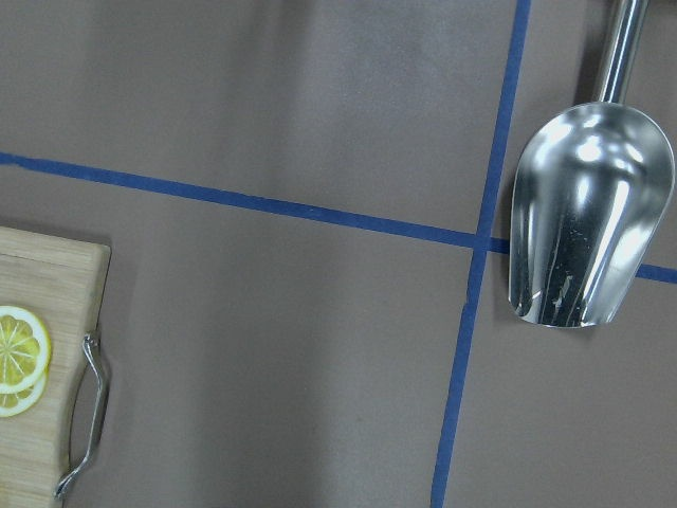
Q1. Please estimate how far the spot at pixel [99, 204] lies from the metal scoop at [590, 229]. [cm]
A1. 34.0 centimetres.

Q2. Checking: how far is the metal scoop at [590, 229] from my camera right now? [cm]
A2. 31.6 centimetres.

Q3. Tell me how far into the scene the spot at pixel [99, 204] sits, measured from the camera. [cm]
A3. 35.7 centimetres.

Q4. i need the depth for the spot at pixel [263, 237]
[cm]
A4. 35.3 centimetres.

Q5. How far off is the spot at pixel [330, 20] from whoever took this picture? [cm]
A5. 35.6 centimetres.

Q6. Say the depth of the spot at pixel [626, 417]. [cm]
A6. 34.1 centimetres.

Q7. Give an estimate of the distance between the spot at pixel [258, 199] and the spot at pixel [623, 401]. [cm]
A7. 29.5 centimetres.

